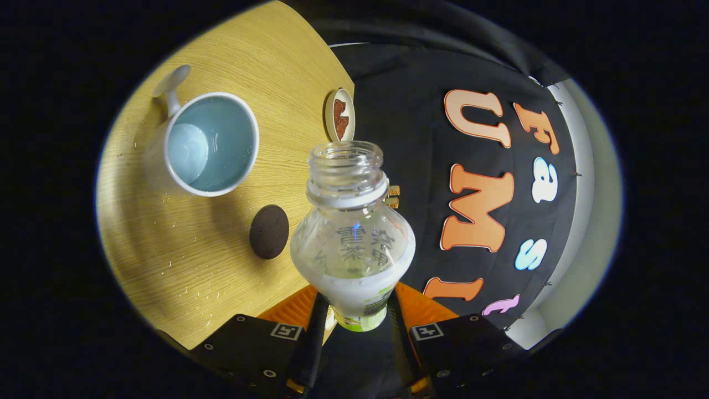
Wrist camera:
| which nearer the small round dish at pixel (339, 114) vs the dark round coaster at pixel (269, 232) | the dark round coaster |
| estimated depth of the spot at (245, 236) | 21.0 centimetres |
| the spot at (392, 305) range from camera | 10.6 centimetres |
| the spot at (258, 183) camera distance | 23.3 centimetres |
| range to the spot at (266, 91) | 19.0 centimetres |
| nearer of the spot at (271, 206) and the spot at (463, 273) | the spot at (271, 206) |
| depth reading for the spot at (319, 199) | 7.2 centimetres |
| d(the spot at (266, 91), the spot at (245, 236)) | 24.4 centimetres |
